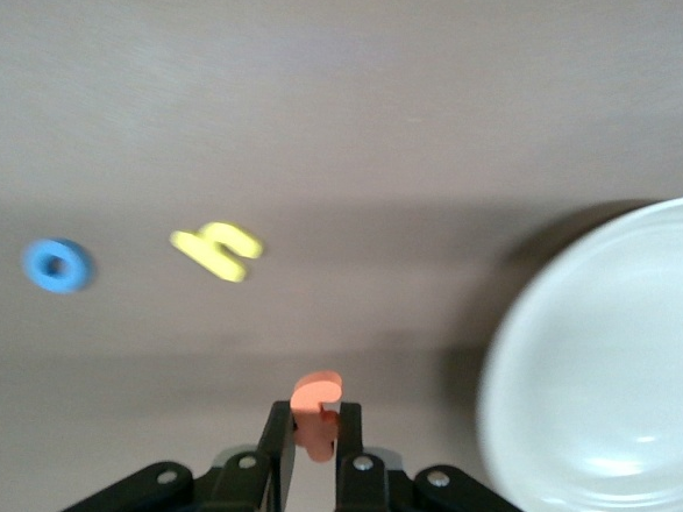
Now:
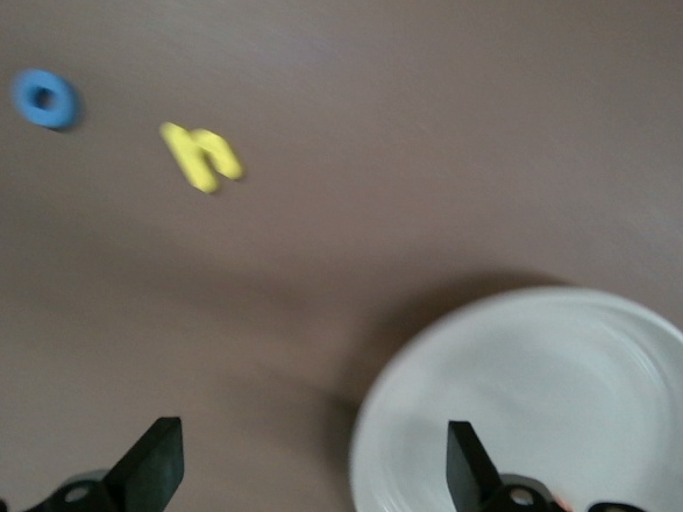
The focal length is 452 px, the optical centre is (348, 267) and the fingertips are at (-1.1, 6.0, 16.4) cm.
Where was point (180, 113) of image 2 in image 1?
[182, 219]
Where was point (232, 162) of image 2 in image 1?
[249, 241]
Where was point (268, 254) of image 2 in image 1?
[322, 309]
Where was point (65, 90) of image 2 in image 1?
[70, 247]
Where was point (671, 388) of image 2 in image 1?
out of view
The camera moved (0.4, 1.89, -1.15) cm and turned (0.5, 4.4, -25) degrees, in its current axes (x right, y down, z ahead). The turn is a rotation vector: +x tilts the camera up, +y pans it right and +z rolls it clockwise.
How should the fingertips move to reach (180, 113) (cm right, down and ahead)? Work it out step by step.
In image 1: (182, 219)
Lens distortion: small
Without the rotation = (182, 219) rotated by (-0.5, -4.4, 25) degrees = (179, 146)
Disparity in y = 146 - 113 = 33 px
Pixels from centre = 146 - 267 = -121 px
Depth = (focal length · move down - pixels from centre · move ahead) / disparity = (452 · 1.89 - (-121) · (-1.15)) / 33 = (854.28 - 139.15) / 33 = 715.13 / 33 = 21.7 cm
Right of the camera = (x - centre x) · depth / focal length = (180 - 348) · 21.7 / 452 = -8.1 cm
Down from the camera = (y - centre y) · depth / focal length = (113 - 267) · 21.7 / 452 = -7.4 cm
From the fingertips = (right, down, depth) - fingertips = (-8.1, -7.4, 21.7) - (-1.1, 6.0, 16.4) = (-7.0, -13.4, 5.3) cm
Would closing now pinch that exact spot? no
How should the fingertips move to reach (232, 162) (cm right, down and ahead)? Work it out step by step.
In image 1: (249, 241)
Lens distortion: small
Without the rotation = (249, 241) rotated by (-0.5, -4.4, 25) degrees = (233, 197)
Disparity in y = 197 - 162 = 35 px
Pixels from centre = 197 - 267 = -70 px
Depth = (focal length · move down - pixels from centre · move ahead) / disparity = (452 · 1.89 - (-70) · (-1.15)) / 35 = (854.28 - 80.5) / 35 = 773.78 / 35 = 22.1 cm
Right of the camera = (x - centre x) · depth / focal length = (232 - 348) · 22.1 / 452 = -5.7 cm
Down from the camera = (y - centre y) · depth / focal length = (162 - 267) · 22.1 / 452 = -5.1 cm
From the fingertips = (right, down, depth) - fingertips = (-5.7, -5.1, 22.1) - (-1.1, 6.0, 16.4) = (-4.6, -11.1, 5.7) cm
Would closing now pinch that exact spot? no
